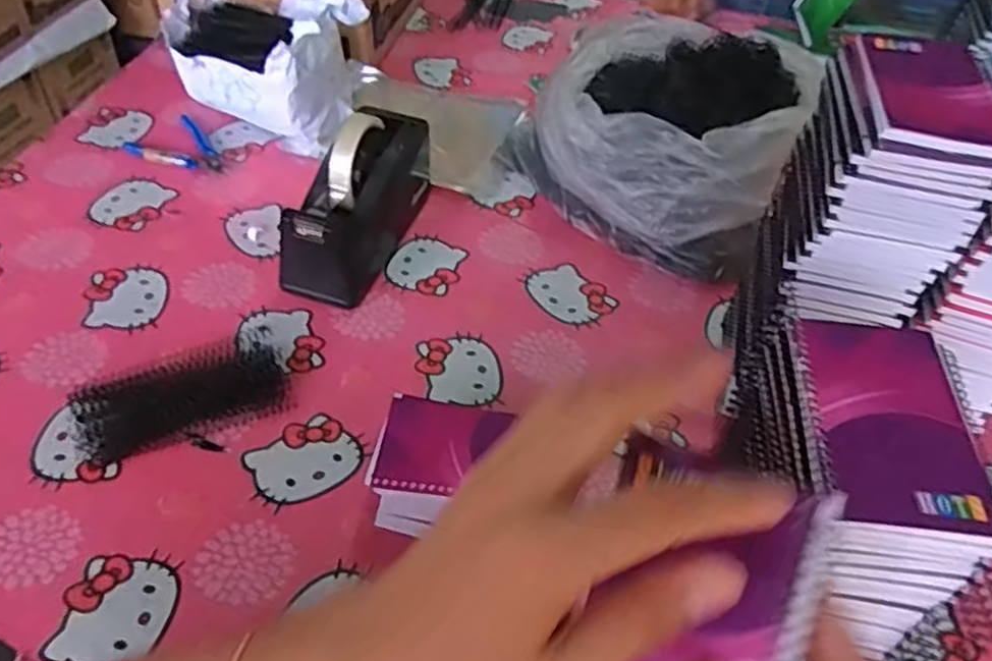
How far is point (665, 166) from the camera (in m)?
0.727
